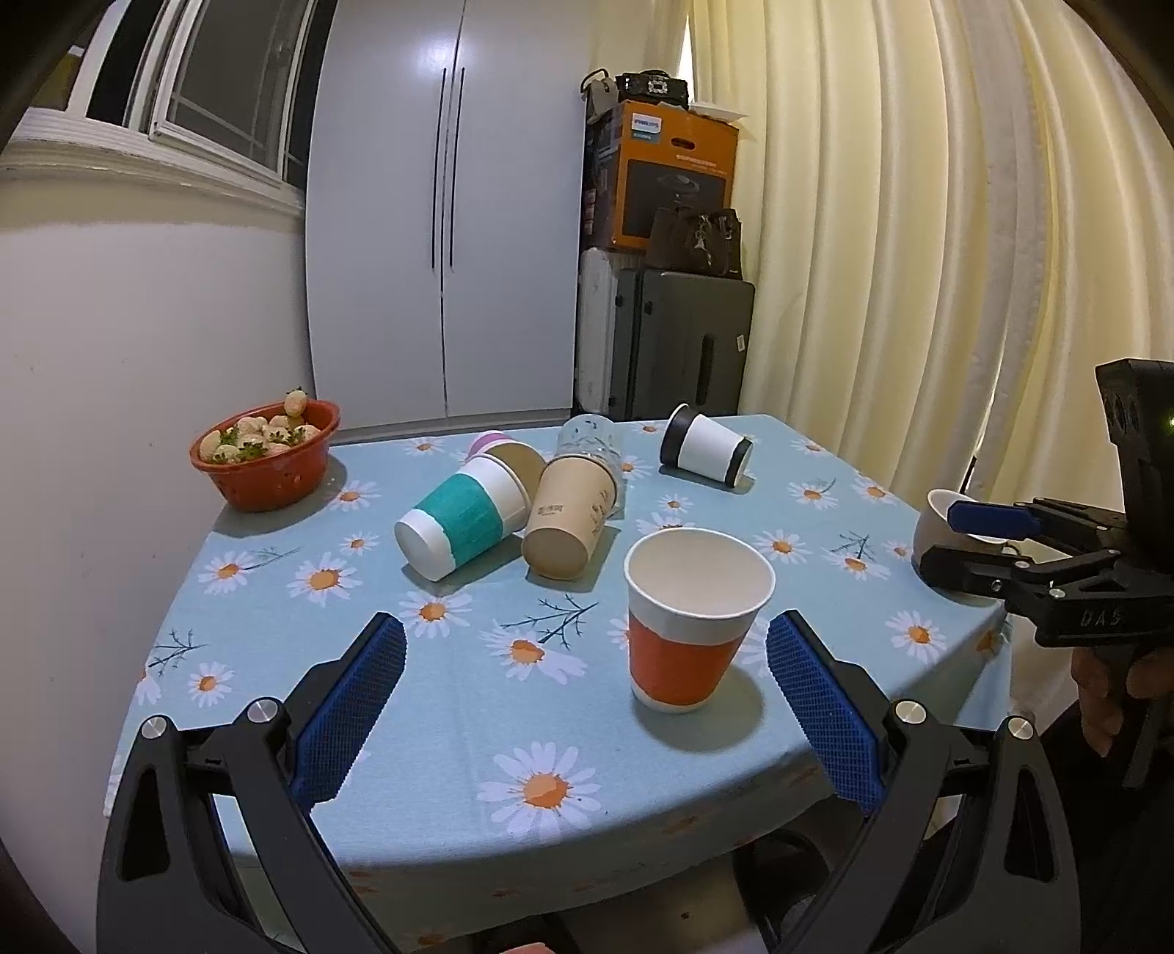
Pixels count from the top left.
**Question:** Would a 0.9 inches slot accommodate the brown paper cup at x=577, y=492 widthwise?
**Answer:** No

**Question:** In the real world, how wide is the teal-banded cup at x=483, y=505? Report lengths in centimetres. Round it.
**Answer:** 6 centimetres

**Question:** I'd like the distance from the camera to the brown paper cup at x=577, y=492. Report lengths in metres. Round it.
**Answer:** 0.35 metres

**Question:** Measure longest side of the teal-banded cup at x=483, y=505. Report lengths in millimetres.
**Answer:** 106 millimetres

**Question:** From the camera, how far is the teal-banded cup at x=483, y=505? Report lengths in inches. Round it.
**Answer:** 13 inches

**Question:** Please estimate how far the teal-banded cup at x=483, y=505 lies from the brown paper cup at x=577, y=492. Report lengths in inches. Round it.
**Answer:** 3 inches

